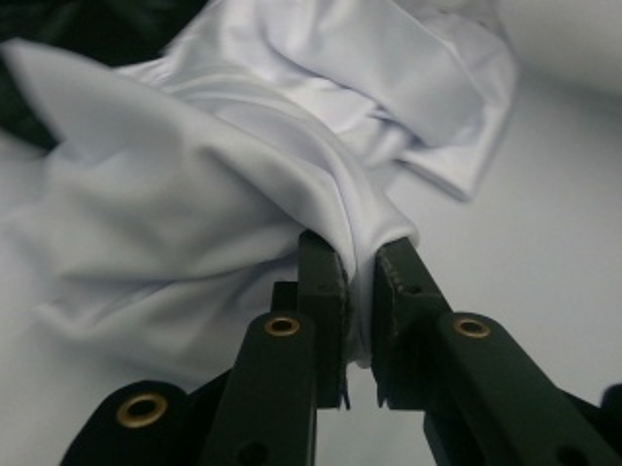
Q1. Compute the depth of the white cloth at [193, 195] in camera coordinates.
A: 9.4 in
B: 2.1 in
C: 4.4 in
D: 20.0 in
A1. C

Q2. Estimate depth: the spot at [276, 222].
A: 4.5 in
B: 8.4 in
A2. A

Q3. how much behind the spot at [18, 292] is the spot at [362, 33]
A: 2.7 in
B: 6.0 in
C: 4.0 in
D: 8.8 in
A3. A

